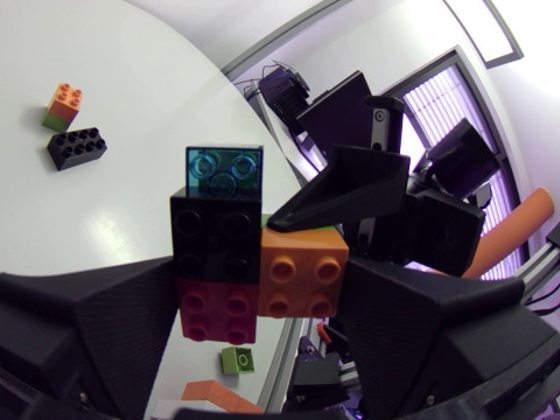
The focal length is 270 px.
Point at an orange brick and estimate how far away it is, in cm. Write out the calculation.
Position in the image: (303, 271)
Opposite edges: (260, 273), (342, 273)
Size in the image = 342 - 260 = 82 px
Actual size ≈ 3.1 cm
Distance = focal length * actual size / size in the image = 270 * 3.1 / 82 = 10.2 cm
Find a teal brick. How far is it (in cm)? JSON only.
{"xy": [224, 177], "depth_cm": 10.0}
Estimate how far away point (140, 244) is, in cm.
25.6
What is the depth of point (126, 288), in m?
0.065
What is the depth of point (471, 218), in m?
0.120
